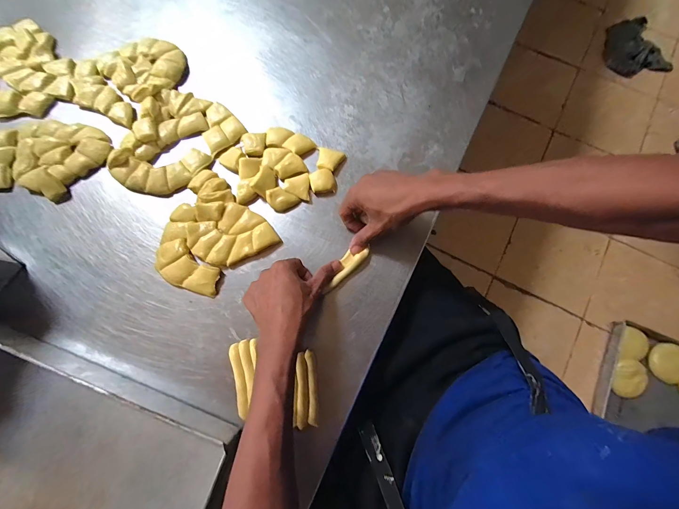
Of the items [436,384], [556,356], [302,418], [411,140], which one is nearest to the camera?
[302,418]

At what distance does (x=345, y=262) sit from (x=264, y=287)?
12.6cm

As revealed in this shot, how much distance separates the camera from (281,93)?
0.508m

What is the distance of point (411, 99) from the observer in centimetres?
49.4

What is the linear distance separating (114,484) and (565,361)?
1.445 m

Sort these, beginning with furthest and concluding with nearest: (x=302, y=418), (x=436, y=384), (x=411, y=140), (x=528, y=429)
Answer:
1. (x=411, y=140)
2. (x=436, y=384)
3. (x=302, y=418)
4. (x=528, y=429)

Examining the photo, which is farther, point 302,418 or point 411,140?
point 411,140

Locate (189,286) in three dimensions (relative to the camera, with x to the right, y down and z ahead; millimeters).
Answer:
(-220, 47, 428)

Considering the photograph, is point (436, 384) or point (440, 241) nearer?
point (436, 384)

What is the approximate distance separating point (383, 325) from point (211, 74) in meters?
0.522

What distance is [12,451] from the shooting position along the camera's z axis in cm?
38.7

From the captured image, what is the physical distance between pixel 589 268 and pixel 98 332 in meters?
1.559

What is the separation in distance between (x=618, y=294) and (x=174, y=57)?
1.615 metres

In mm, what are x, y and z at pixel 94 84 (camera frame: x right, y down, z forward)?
(-417, -289, 497)

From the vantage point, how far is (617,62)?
1392 mm

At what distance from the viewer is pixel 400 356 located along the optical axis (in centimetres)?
45.2

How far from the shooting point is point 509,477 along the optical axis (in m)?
0.252

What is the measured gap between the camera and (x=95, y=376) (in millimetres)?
376

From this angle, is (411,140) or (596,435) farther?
(411,140)

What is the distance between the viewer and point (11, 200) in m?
0.466

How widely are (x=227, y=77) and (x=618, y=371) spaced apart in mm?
1639

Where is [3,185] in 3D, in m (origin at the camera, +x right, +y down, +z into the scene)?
(-0.534, -0.110, 0.463)

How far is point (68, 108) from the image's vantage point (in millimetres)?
494
